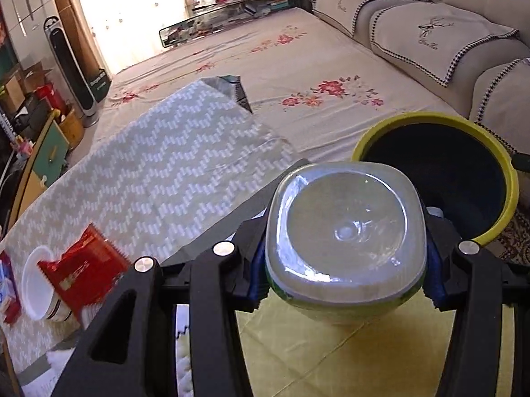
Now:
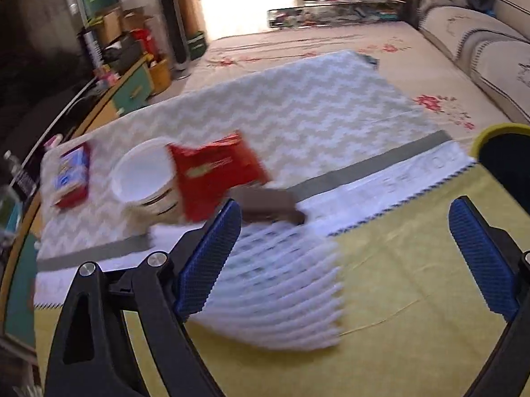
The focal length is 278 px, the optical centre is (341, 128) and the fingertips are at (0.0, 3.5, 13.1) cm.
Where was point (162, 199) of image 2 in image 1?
[58, 310]
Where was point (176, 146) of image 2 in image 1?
[45, 261]
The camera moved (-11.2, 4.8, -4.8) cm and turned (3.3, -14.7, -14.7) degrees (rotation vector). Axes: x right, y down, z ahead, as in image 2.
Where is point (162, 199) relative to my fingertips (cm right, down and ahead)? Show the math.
Same point in image 1: (58, 310)
Lens distortion: too large to triangulate
Depth ≈ 23.0 cm
Right of the camera ≈ -18.0 cm
Down from the camera ≈ 7.2 cm
From the fingertips = (right, down, depth) − fingertips = (-18.0, 7.2, 23.0) − (0.0, 3.5, 13.1) = (-18.0, 3.7, 9.9) cm
Is that point where the fingertips would close? no
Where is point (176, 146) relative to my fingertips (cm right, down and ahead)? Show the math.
Same point in image 1: (45, 261)
Lens distortion: too large to triangulate
Depth ≈ 23.2 cm
Right of the camera ≈ -15.8 cm
Down from the camera ≈ 1.8 cm
From the fingertips = (right, down, depth) − fingertips = (-15.8, 1.8, 23.2) − (0.0, 3.5, 13.1) = (-15.8, -1.7, 10.1) cm
Is that point where the fingertips would close? no
